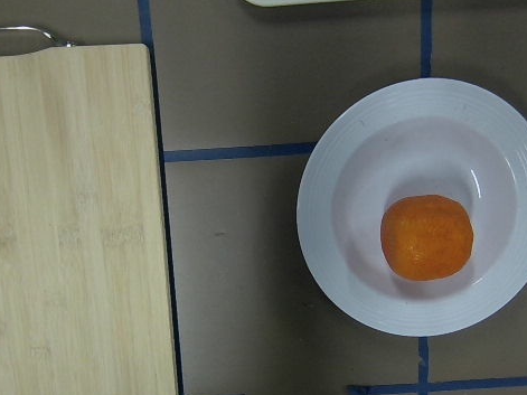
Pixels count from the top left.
(1) Distance from the white round plate at pixel (442, 137) to the orange at pixel (427, 234)? No need to be exact.
Solution: about 10 cm
(2) Before the grasp: does the white round plate at pixel (442, 137) fit within a 50 cm grip aperture? Answer yes or no.
Solution: yes
(3) Am I right that the orange at pixel (427, 234) is wider than 3 cm? Answer yes or no.
Solution: yes
(4) Distance of the orange at pixel (427, 234) from the lens? No need to be exact.
Solution: about 41 cm
